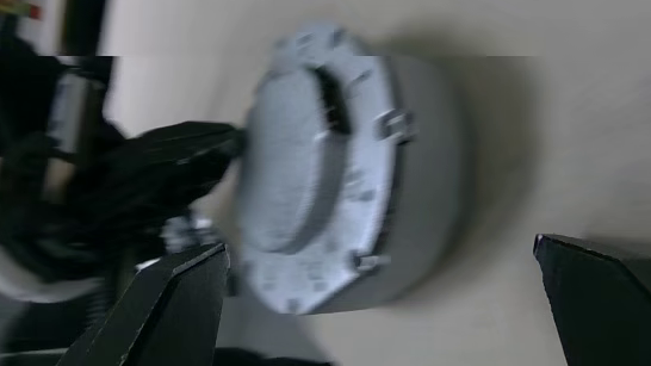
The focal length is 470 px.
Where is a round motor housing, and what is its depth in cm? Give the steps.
Location: (353, 200)
Edges: (353, 37), (353, 308)
Apparent size = 308 - 37 = 271 px
Real size ≈ 7.4 cm
Distance from the camera = focal length · real size / apparent size = 470 · 7.4 / 271 = 12.8 cm
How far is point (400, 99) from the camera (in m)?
0.113
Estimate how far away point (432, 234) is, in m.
0.122
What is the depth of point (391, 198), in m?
0.110
